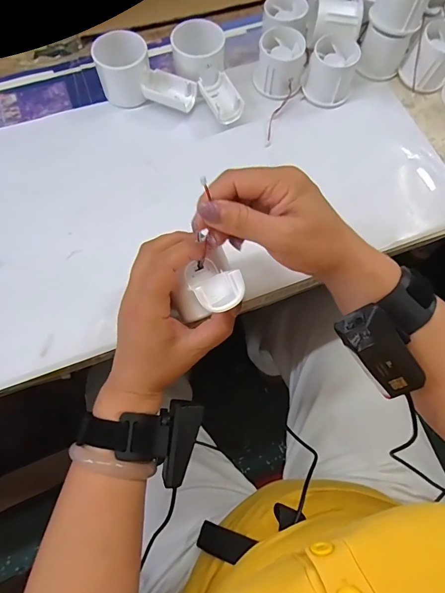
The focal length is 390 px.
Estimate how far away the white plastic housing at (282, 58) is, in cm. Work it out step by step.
Opposite edges: (279, 25), (279, 99)
True size ≈ 8.7 cm
Size in pixels = 99 - 25 = 74 px
Distance from the camera = focal length * true size / size in pixels = 390 * 8.7 / 74 = 45.9 cm
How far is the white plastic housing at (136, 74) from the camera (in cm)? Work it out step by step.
Opposite edges: (97, 37), (187, 113)
True size ≈ 13.1 cm
Size in pixels = sqrt((187 - 97)^2 + (113 - 37)^2) = 118 px
Distance from the camera = focal length * true size / size in pixels = 390 * 13.1 / 118 = 43.3 cm
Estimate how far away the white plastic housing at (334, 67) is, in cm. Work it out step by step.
Opposite edges: (341, 36), (318, 106)
True size ≈ 8.5 cm
Size in pixels = sqrt((341 - 318)^2 + (106 - 36)^2) = 74 px
Distance from the camera = focal length * true size / size in pixels = 390 * 8.5 / 74 = 44.8 cm
